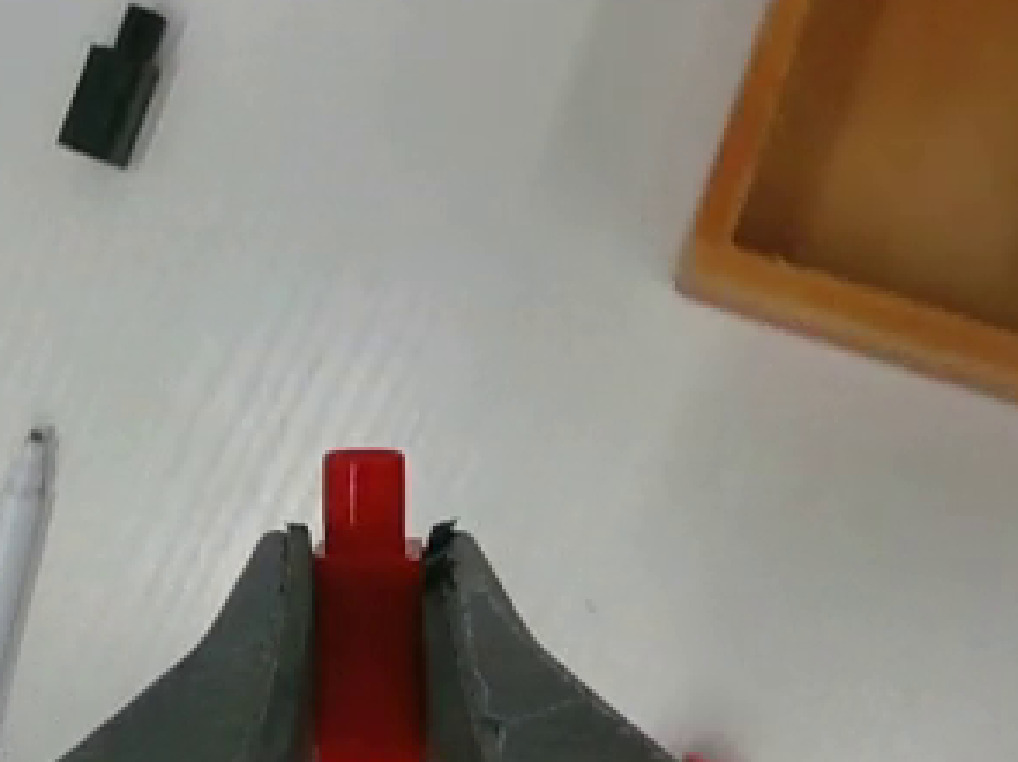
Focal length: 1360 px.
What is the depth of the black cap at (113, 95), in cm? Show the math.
Physical size ≈ 3.3 cm
Endpoints: (91, 159), (145, 9)
Size in pixels = √((145 - 91)² + (159 - 9)²) = 159 px
Depth = focal length × physical size / size in pixels = 1360 × 3.3 / 159 = 28.2 cm
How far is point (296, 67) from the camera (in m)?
0.283
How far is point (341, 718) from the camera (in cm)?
14.0
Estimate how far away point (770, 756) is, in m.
0.259
